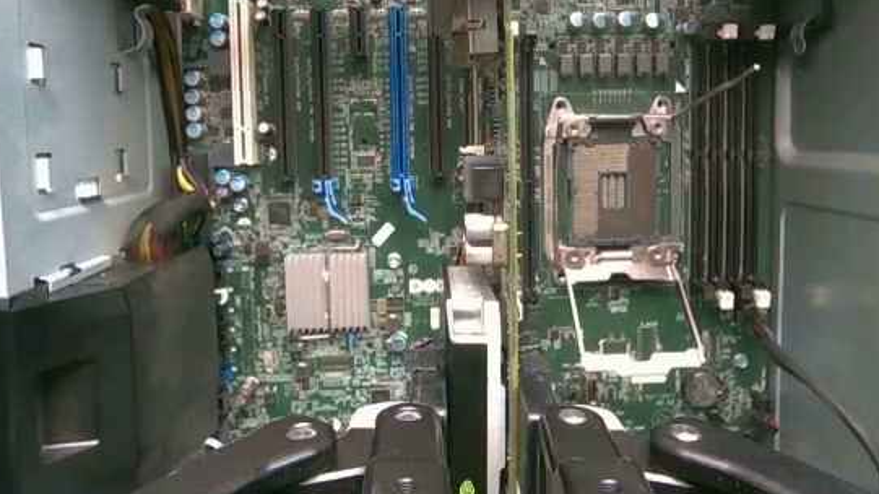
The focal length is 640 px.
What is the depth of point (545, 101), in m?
0.348
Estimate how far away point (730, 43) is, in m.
0.345
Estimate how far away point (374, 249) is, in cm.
35.0
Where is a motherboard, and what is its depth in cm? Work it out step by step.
Position in the image: (353, 148)
Endpoints: (209, 173), (768, 158)
Apparent span = √((768 - 209)² + (173 - 158)²) = 559 px
True span ≈ 30.7 cm
Depth = focal length · true span / apparent span = 640 · 30.7 / 559 = 35.1 cm
